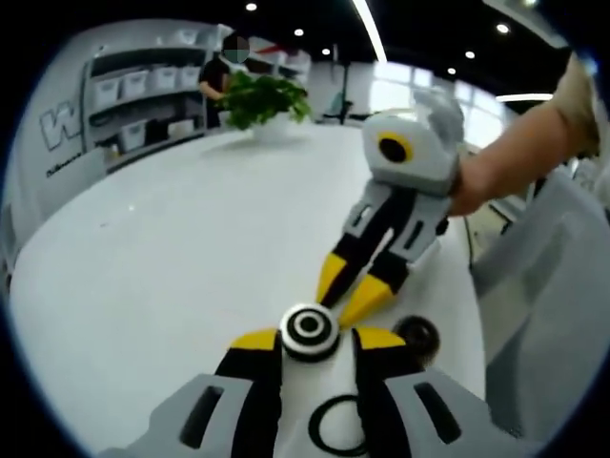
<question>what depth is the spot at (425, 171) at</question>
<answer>4.9 in.</answer>
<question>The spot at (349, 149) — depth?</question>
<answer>27.7 in.</answer>
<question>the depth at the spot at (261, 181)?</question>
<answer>15.2 in.</answer>
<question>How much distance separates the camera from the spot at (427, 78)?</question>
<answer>122.8 in.</answer>
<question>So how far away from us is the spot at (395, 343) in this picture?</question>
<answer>3.3 in.</answer>
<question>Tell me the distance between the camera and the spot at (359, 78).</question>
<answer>147.2 in.</answer>
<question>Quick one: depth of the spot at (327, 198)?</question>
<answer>13.0 in.</answer>
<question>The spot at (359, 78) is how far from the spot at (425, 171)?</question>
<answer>207.7 in.</answer>
